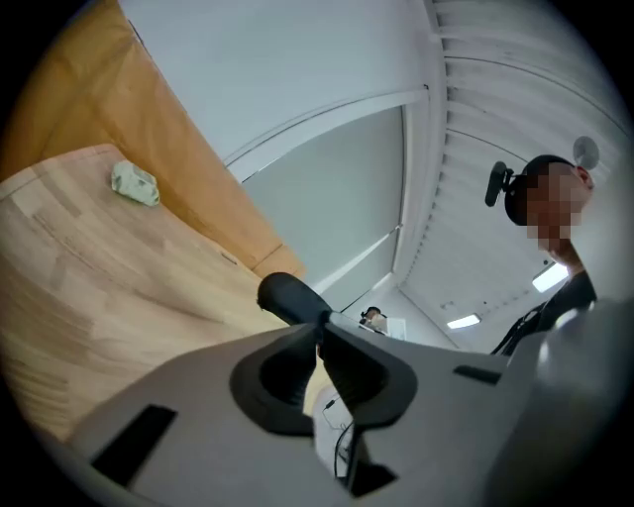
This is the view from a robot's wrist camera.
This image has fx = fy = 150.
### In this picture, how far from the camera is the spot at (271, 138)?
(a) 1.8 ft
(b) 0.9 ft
a

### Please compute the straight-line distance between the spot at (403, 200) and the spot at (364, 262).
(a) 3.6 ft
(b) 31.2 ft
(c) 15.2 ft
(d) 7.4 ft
a

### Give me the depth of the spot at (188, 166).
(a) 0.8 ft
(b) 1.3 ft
b

